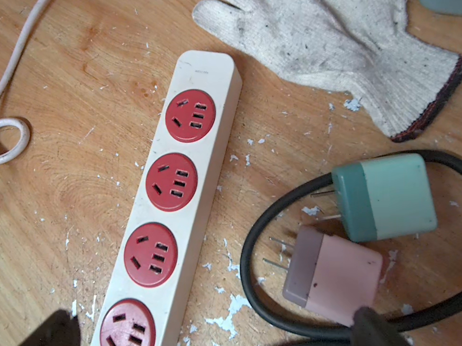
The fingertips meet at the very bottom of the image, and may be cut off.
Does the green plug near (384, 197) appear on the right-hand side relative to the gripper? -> Yes
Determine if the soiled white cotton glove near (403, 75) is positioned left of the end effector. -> No
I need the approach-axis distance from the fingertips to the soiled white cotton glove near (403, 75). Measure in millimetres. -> 145
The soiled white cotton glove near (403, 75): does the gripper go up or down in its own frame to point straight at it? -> up
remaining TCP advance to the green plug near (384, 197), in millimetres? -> 83
